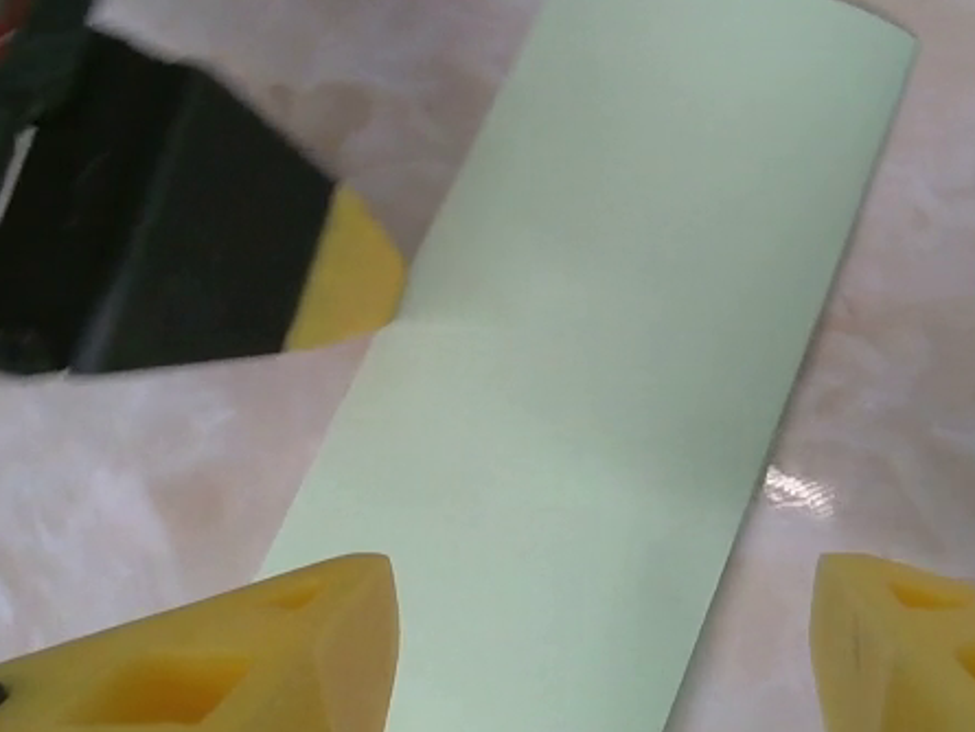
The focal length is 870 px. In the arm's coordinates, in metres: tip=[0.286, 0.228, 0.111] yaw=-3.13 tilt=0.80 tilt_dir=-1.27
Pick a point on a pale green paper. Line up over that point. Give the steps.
Pale green paper: at (548, 441)
Going straight down, the gripper lands at: (739, 570)
Gap right in the image ≈ -0.044 m
Gap up in the image ≈ 0.030 m
Image right, in the arm's axes = (cos(yaw), sin(yaw)) = (cos(-3.13), sin(-3.13)) = (-1.000, -0.012)
Image up, in the arm's axes = (-sin(yaw), cos(yaw)) = (0.012, -1.000)
Move = gap right · image right + gap up · image up = -0.044 · (-1.000, -0.012) + 0.030 · (0.012, -1.000) = (0.044, -0.029) m
Goal = tip + move = (0.286, 0.228) + (0.044, -0.029) = (0.330, 0.199) m
Length of the move = √(0.044² + (-0.029)²) = 0.053 m
Lined up already (within 0.02 m)? 0.053 ≥ 0.02, so no
